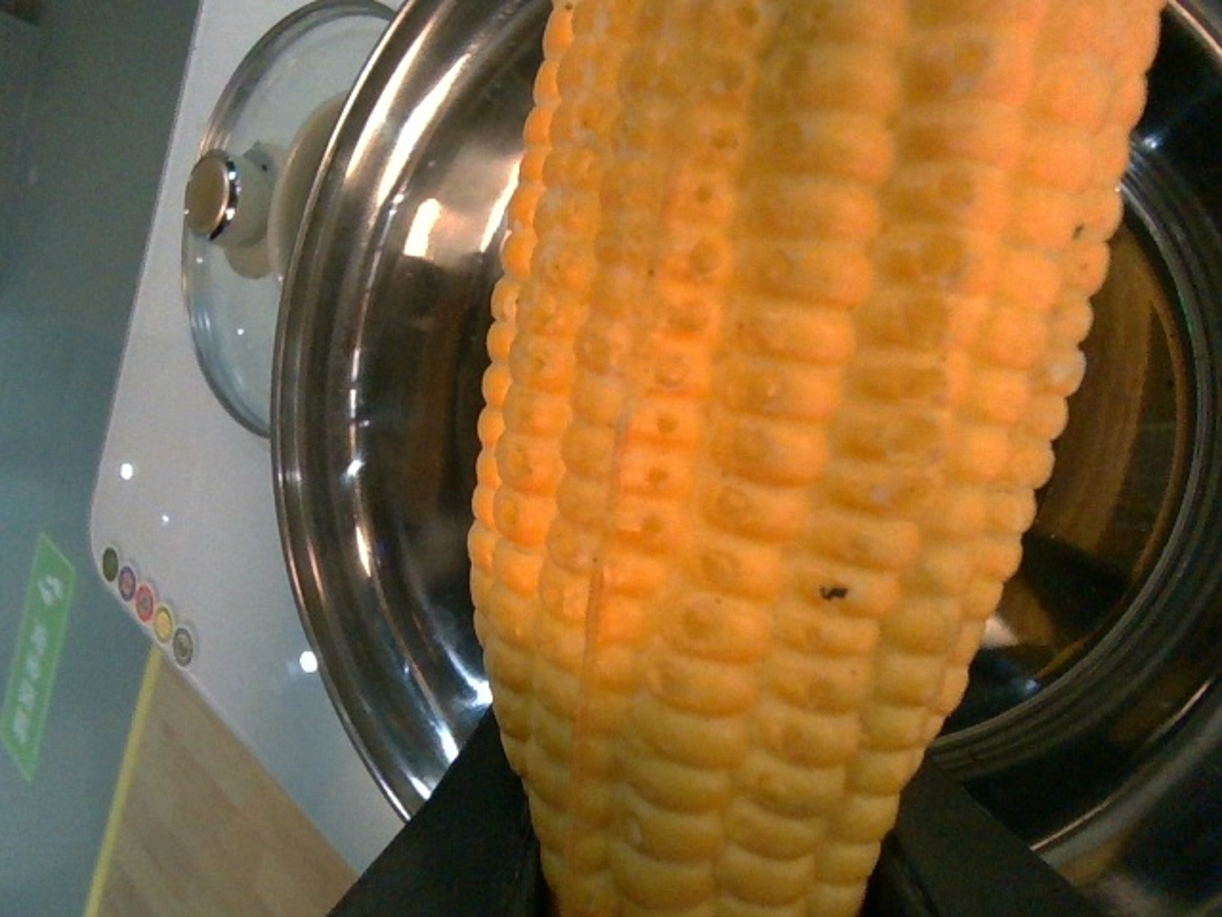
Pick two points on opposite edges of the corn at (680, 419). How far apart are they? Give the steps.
Physical size ≈ 4.8 cm
Edge pixels: (486, 380), (1032, 492)
Size in the image = sqrt((1032 - 486)^2 + (492 - 380)^2) = 557 px
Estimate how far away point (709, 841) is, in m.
0.061
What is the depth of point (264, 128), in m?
0.423
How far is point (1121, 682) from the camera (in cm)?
17.3
